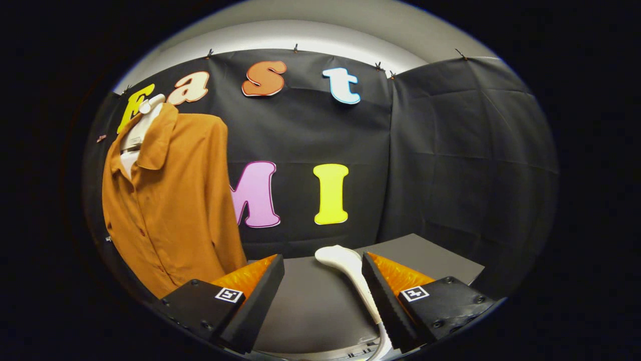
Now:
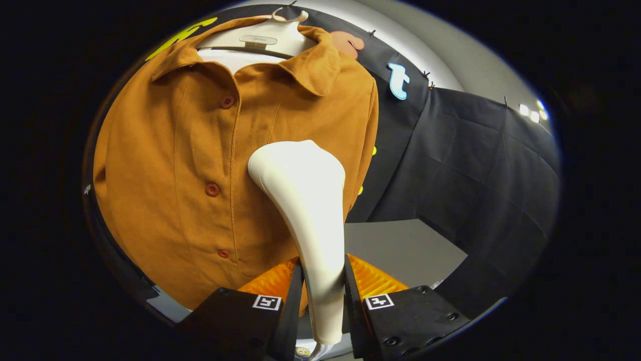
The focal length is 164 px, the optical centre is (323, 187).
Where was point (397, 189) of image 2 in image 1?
[398, 200]
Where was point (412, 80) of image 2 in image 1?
[362, 78]
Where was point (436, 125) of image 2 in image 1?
[412, 114]
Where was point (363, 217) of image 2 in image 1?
[370, 240]
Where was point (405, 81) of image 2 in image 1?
[352, 82]
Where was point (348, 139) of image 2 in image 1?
[188, 189]
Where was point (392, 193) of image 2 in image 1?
[394, 206]
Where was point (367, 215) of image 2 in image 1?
[373, 239]
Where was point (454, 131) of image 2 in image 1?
[433, 113]
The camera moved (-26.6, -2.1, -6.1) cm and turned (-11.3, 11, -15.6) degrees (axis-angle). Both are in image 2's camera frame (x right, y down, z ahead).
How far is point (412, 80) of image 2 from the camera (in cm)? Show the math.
Match in image 1: (362, 78)
Lens distortion: too large to triangulate
Depth by eye ≈ 71.2 cm
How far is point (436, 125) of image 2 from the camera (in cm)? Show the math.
Match in image 1: (412, 114)
Lens distortion: too large to triangulate
Depth by eye ≈ 85.9 cm
